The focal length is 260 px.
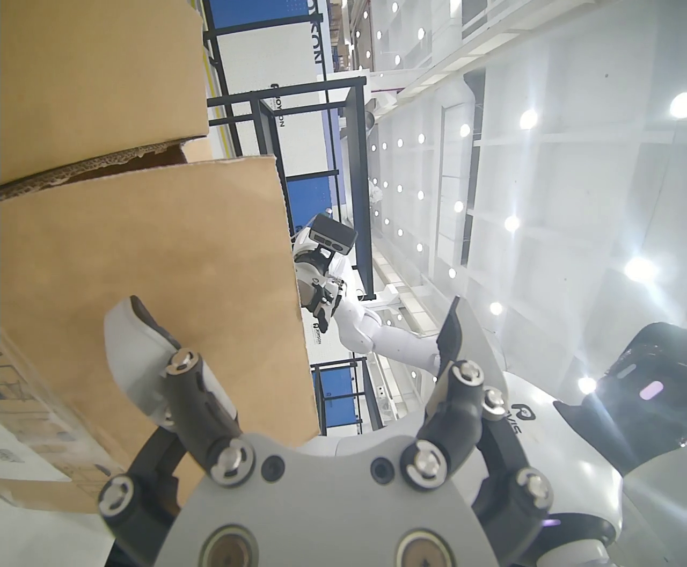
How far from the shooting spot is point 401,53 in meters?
4.490

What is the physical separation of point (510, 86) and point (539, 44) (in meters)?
0.611

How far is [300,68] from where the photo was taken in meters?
2.381

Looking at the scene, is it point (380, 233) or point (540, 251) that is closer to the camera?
point (540, 251)

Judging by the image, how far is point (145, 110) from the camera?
0.174 meters

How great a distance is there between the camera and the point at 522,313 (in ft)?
13.352

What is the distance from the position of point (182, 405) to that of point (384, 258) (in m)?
6.900

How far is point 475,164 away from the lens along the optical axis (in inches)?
179.08

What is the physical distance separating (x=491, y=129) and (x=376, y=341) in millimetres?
5010

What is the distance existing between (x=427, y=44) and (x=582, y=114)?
2681 mm

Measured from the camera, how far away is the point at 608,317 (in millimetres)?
3033

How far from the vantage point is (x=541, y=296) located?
12.583 feet

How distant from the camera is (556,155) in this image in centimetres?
335.4

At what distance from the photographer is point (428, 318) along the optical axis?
570.0cm

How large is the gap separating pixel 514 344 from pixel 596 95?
376.2cm

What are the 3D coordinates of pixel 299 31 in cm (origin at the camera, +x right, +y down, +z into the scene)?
(-26.5, -237.4, 224.0)

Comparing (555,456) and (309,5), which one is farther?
(309,5)

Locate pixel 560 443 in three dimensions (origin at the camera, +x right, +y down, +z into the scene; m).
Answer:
(0.345, 0.231, 0.353)

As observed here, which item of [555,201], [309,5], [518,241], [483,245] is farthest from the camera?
[483,245]

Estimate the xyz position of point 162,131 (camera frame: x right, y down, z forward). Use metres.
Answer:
(-0.135, -0.127, 0.201)

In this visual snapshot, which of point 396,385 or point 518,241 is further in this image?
point 396,385

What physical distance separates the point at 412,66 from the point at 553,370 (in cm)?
570.0

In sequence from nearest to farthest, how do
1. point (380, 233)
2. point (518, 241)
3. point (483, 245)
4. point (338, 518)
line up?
point (338, 518) → point (518, 241) → point (483, 245) → point (380, 233)
